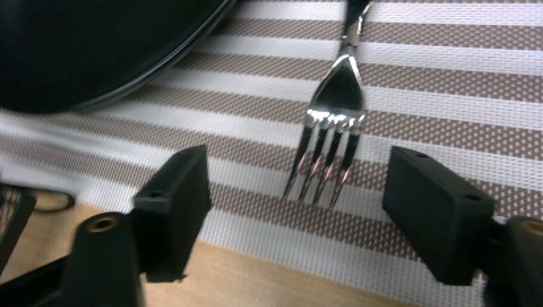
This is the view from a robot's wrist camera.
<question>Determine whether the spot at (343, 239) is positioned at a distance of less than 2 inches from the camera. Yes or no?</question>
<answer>no</answer>
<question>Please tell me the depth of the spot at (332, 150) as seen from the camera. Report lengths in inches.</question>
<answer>about 5 inches</answer>
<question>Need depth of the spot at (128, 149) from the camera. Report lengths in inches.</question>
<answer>about 6 inches</answer>
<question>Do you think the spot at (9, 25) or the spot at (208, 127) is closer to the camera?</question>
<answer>the spot at (208, 127)</answer>
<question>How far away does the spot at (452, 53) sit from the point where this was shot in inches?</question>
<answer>about 5 inches</answer>
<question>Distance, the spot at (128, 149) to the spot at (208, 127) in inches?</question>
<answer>about 2 inches</answer>
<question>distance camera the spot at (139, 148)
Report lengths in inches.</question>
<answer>about 6 inches</answer>
